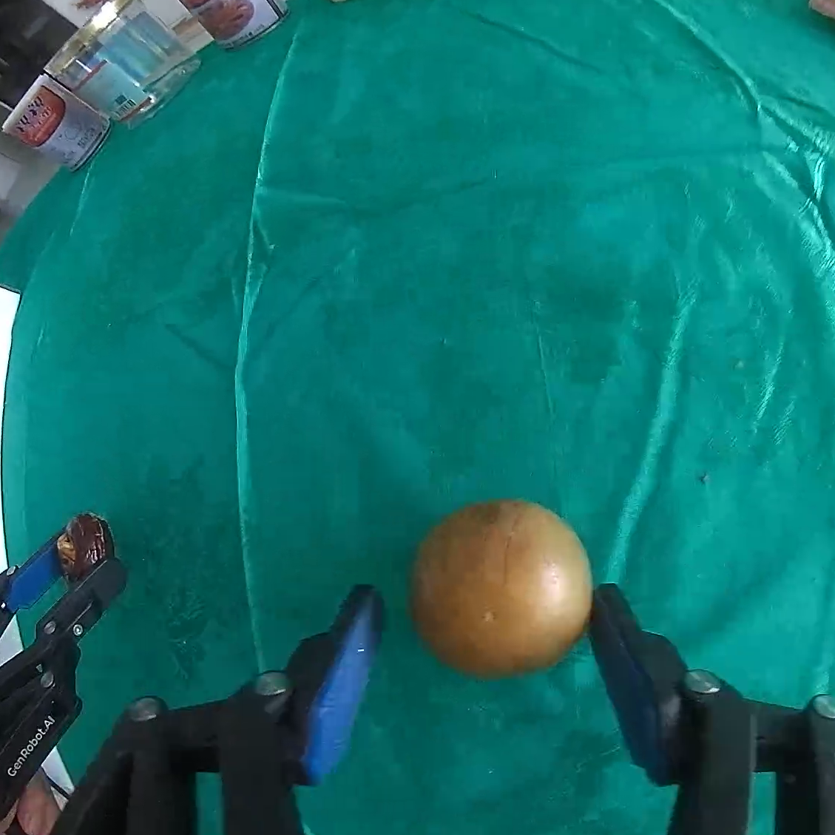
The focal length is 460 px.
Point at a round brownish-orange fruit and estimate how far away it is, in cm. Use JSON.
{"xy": [503, 575], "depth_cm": 9.9}
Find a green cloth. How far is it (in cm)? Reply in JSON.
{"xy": [651, 260], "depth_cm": 13.5}
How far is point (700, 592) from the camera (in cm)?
12.7
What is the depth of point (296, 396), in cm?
15.6
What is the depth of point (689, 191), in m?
0.132
